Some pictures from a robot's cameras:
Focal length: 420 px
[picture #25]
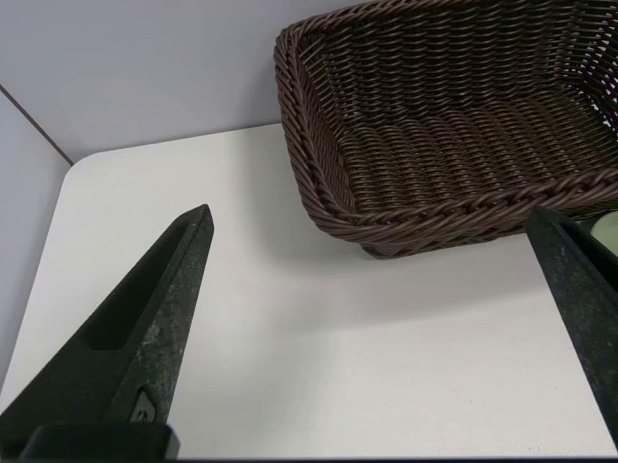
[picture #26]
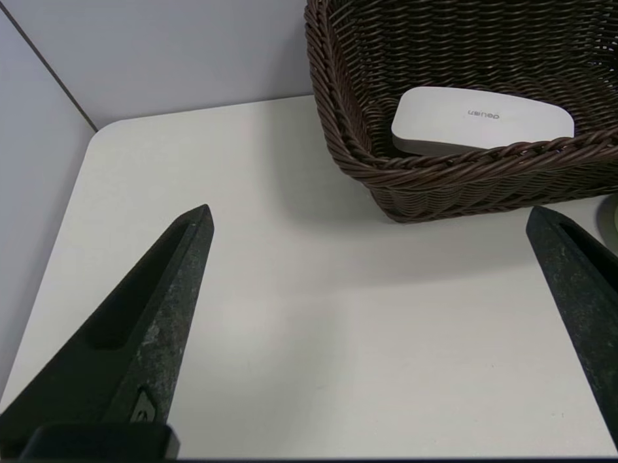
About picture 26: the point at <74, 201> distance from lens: 37.9 centimetres
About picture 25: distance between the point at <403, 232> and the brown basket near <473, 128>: 19.6 centimetres
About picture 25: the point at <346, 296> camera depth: 30.6 centimetres
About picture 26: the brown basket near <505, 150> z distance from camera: 21.2 centimetres
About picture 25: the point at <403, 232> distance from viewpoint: 21.6 centimetres
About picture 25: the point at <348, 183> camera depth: 34.5 centimetres
